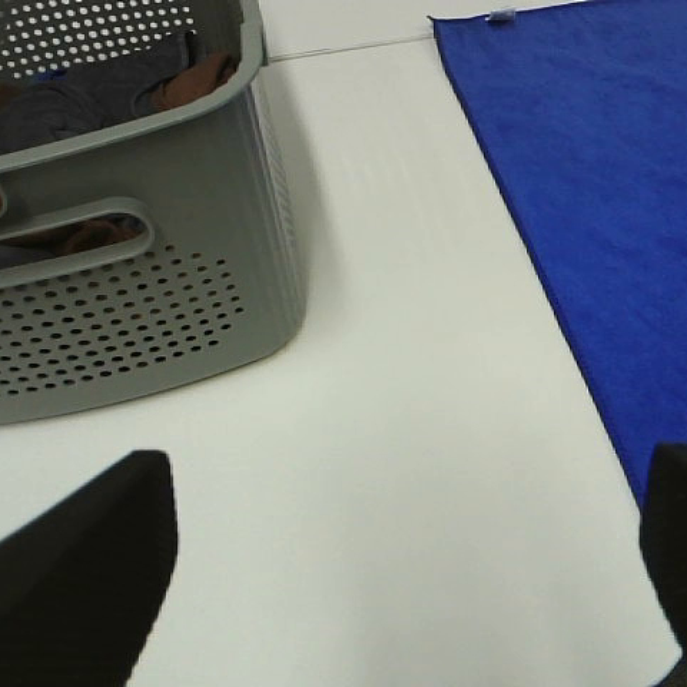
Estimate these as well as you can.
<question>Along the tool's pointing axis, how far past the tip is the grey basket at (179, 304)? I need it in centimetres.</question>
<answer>26.2</answer>
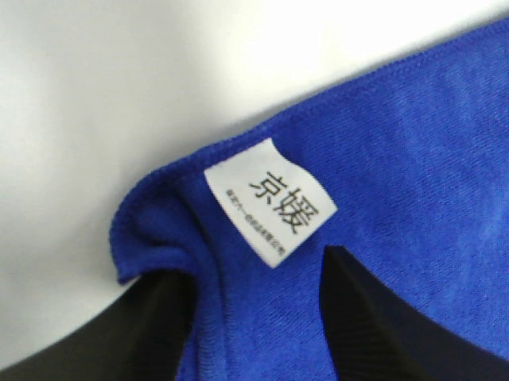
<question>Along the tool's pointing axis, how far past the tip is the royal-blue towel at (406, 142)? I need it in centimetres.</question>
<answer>3.4</answer>
